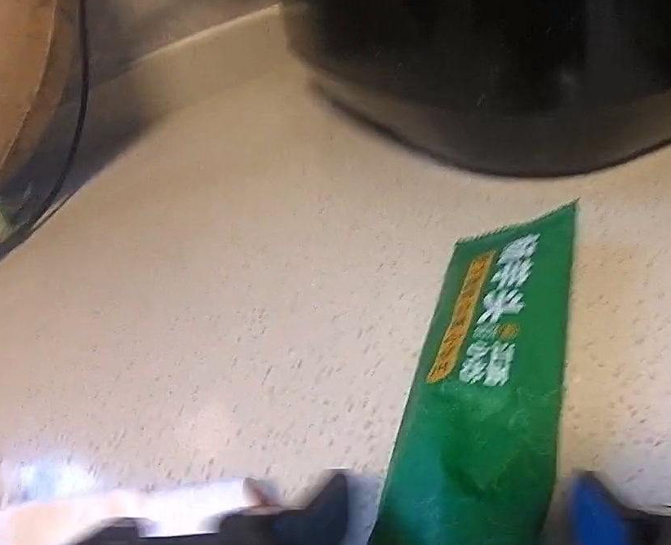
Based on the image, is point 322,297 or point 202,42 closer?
point 322,297

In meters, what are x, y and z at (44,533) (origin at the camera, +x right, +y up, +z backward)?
(-0.106, -0.086, -0.185)

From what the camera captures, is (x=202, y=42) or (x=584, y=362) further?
(x=202, y=42)

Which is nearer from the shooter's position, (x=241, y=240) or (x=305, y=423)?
(x=305, y=423)

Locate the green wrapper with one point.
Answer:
(487, 406)

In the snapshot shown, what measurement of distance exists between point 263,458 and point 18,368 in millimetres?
163

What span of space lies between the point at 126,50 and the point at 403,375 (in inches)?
17.25

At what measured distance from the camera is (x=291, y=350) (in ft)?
0.769

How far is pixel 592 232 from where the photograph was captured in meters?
0.249

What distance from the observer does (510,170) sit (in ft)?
0.969

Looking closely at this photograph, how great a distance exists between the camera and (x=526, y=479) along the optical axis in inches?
5.74

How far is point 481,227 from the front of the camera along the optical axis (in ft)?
0.880

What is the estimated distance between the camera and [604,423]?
172 mm

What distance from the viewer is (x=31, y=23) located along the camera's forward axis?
352mm

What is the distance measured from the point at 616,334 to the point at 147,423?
0.177 m

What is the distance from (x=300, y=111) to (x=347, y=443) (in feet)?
1.000

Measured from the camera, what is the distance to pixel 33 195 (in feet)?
1.354

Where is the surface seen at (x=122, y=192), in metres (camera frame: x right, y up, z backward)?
(-0.150, 0.057, -0.411)
